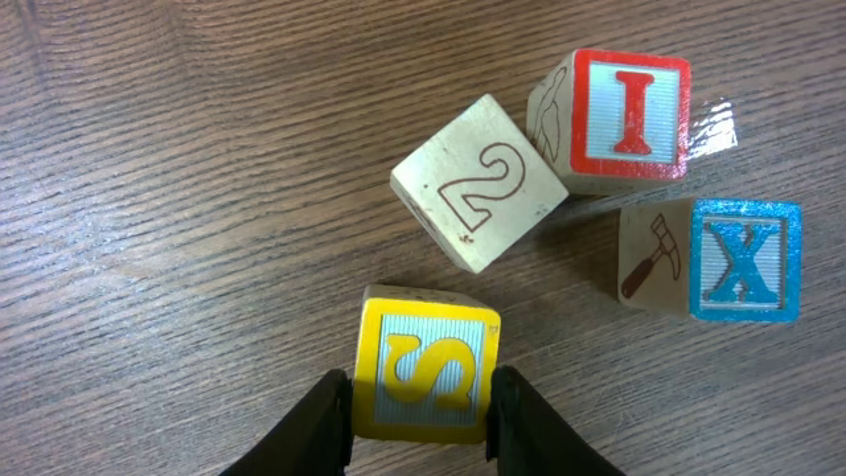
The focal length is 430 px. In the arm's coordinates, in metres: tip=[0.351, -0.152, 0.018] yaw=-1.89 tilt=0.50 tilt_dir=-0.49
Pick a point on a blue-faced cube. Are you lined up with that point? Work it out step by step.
Blue-faced cube: pixel (709, 249)
Where the gripper would land: (421, 391)
Offset right in the image ≈ 0.068 m
Offset up in the image ≈ 0.032 m
Image right, in the arm's axes = (cos(yaw), sin(yaw)) = (cos(-1.89), sin(-1.89)) = (-0.314, -0.949)
Image up, in the arm's axes = (-sin(yaw), cos(yaw)) = (0.949, -0.314)
Move = offset right · image right + offset up · image up = 0.068 · (-0.314, -0.949) + 0.032 · (0.949, -0.314) = (0.009, -0.075) m
New position = tip + move = (0.351, -0.152) + (0.009, -0.075) = (0.360, -0.227) m
Length of the move = √(0.009² + (-0.075)²) = 0.076 m
Lined up (within 0.02 m)? 0.076 ≥ 0.02, so no
